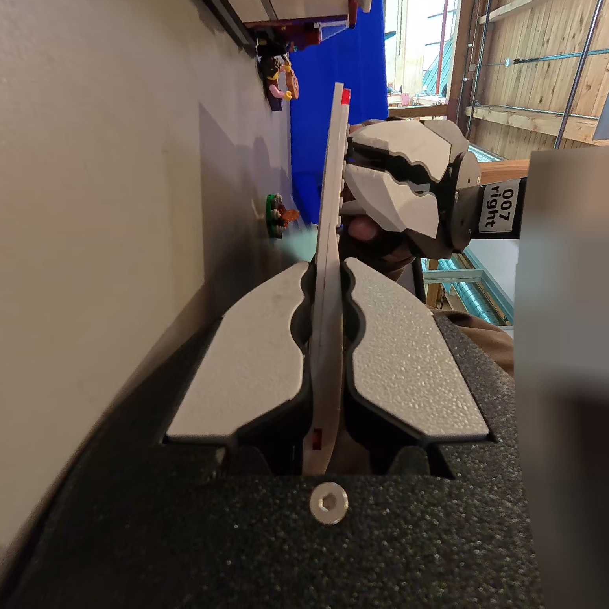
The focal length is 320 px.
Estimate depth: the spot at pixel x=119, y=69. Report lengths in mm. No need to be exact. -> 79
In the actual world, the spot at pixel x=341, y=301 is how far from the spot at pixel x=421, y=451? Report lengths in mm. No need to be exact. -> 70
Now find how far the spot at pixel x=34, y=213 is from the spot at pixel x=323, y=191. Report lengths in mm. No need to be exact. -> 89
